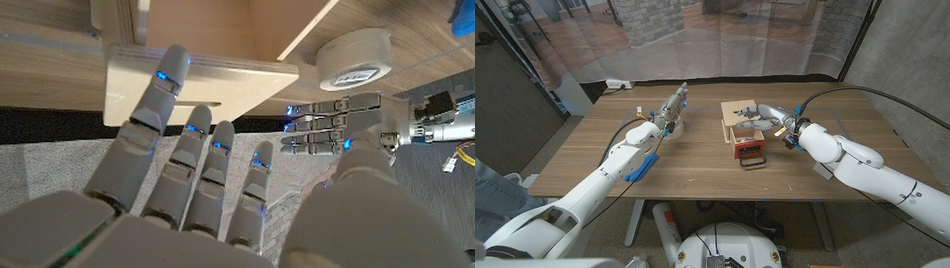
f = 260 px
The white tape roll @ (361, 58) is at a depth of 40.0 cm.
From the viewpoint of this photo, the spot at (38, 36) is 31.4 cm away.
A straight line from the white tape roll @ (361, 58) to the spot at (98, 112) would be 50.8 cm long.
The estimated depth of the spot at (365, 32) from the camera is 40.6 cm.
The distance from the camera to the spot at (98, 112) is 56.0 cm.
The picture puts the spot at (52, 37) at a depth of 32.0 cm.
